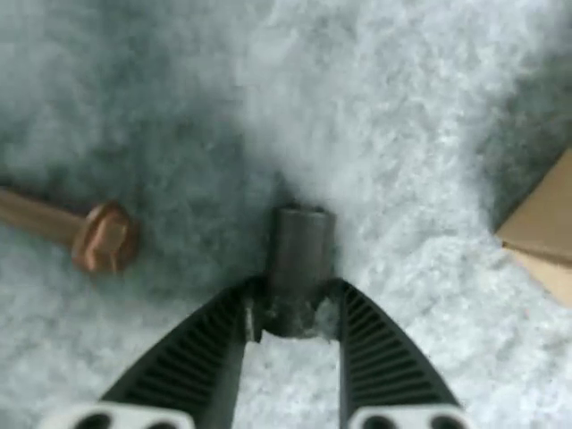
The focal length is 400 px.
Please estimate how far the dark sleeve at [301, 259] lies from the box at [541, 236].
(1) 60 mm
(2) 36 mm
(1) 60 mm
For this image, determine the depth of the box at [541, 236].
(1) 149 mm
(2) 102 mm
(2) 102 mm
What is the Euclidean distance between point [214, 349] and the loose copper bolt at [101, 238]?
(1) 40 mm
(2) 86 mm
(1) 40 mm
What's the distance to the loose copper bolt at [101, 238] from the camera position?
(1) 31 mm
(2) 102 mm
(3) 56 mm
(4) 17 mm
(2) 102 mm
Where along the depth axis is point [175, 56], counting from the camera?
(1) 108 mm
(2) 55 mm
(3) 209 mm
(1) 108 mm
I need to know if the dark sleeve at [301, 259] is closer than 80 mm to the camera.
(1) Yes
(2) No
(2) No
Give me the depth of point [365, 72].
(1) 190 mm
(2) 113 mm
(2) 113 mm
